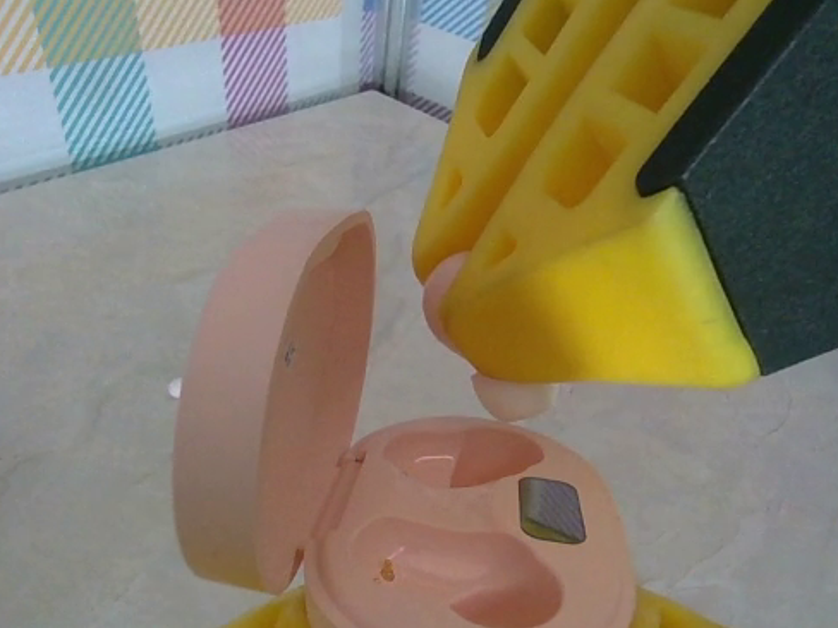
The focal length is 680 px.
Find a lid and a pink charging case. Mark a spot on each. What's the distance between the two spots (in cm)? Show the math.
Lid: at (275, 373), depth ≈ 5.9 cm
Pink charging case: at (459, 544), depth ≈ 8.3 cm
Gap in the image plane ≈ 2.6 cm
Depth gap = 8.3 - 5.9 = 2.4 cm
Distance = √(gap in the image plane² + depth gap²) = √(2.6² + 2.4²) = 3.5 cm
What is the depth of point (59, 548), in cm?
32.3
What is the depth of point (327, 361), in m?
0.100
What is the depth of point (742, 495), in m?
0.426
